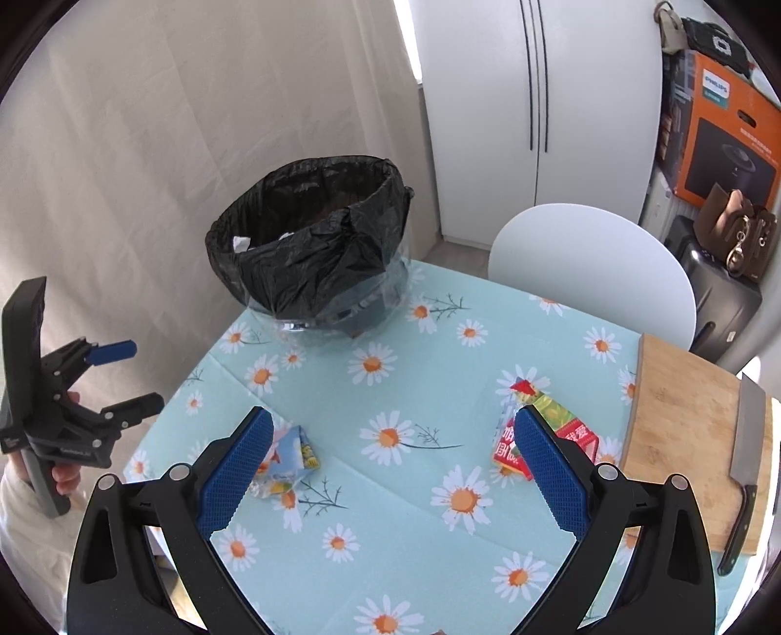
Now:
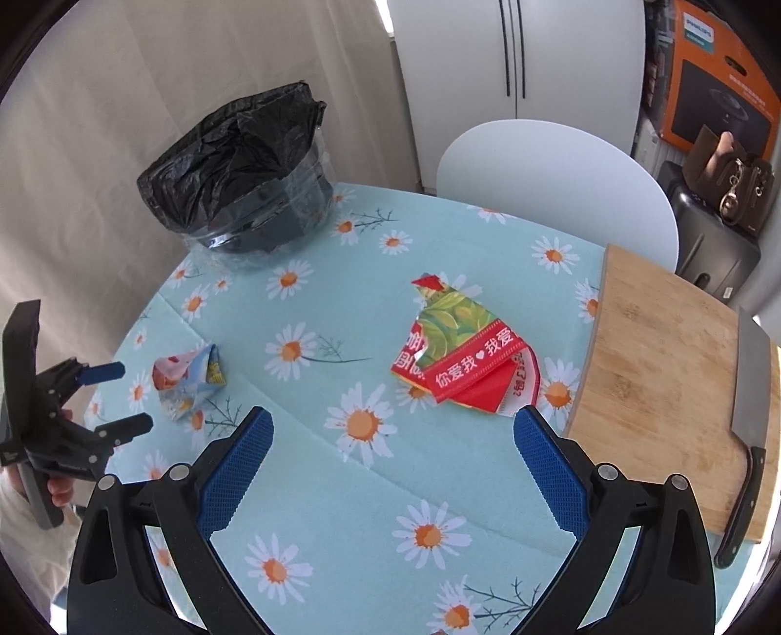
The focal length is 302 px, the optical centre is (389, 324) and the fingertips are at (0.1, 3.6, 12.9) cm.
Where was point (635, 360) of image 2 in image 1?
[663, 433]
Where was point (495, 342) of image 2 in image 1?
[574, 435]
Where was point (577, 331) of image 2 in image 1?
[620, 413]
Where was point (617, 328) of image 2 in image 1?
[650, 409]
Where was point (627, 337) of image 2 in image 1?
[657, 416]
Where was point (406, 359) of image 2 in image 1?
[503, 449]
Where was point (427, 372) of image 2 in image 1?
[520, 458]
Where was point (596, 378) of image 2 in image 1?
[635, 451]
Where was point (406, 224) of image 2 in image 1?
[478, 313]
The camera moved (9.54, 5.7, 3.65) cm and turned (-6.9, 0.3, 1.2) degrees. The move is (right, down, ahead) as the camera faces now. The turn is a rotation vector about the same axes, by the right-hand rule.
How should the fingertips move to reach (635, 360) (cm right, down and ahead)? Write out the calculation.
In image 1: (663, 433)
Lens distortion: too large to triangulate
Estimated depth ~ 18.8 cm
Right of the camera ~ 20.6 cm
Down from the camera ~ 3.0 cm
Offset = (right, down, depth) - fingertips = (20.6, 3.0, 18.8) - (0.1, 3.6, 12.9) = (20.5, -0.6, 5.9) cm
Between the fingers? no
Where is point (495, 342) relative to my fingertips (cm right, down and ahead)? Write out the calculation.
In image 1: (574, 435)
Lens distortion: too large to triangulate
Estimated depth ~ 19.6 cm
Right of the camera ~ 7.2 cm
Down from the camera ~ 1.2 cm
Offset = (right, down, depth) - fingertips = (7.2, 1.2, 19.6) - (0.1, 3.6, 12.9) = (7.1, -2.4, 6.7) cm
Between the fingers? no
